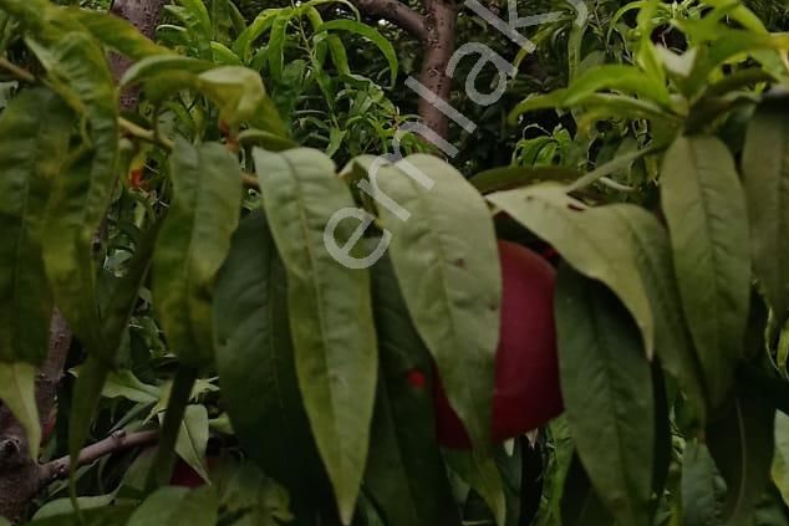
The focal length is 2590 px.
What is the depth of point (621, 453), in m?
0.800
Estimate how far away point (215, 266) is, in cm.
79.7
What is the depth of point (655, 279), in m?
0.819
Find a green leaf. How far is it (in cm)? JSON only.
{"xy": [324, 311], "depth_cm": 79.0}
